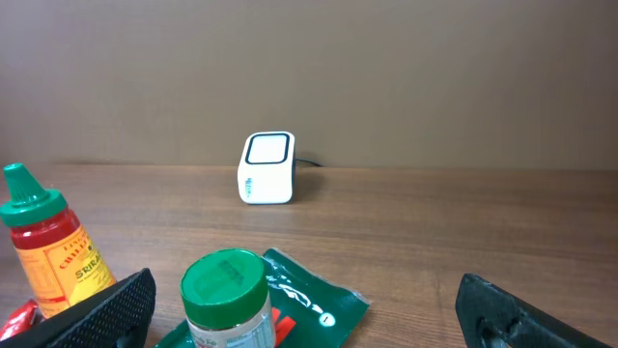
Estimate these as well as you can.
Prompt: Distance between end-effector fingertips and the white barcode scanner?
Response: 438 millimeters.

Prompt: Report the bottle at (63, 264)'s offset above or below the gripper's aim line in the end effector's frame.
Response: Down by 102 millimeters.

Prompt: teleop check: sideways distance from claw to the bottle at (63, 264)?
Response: Left by 199 millimeters.

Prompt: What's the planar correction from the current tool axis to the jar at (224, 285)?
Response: Left by 61 millimeters / down by 102 millimeters.

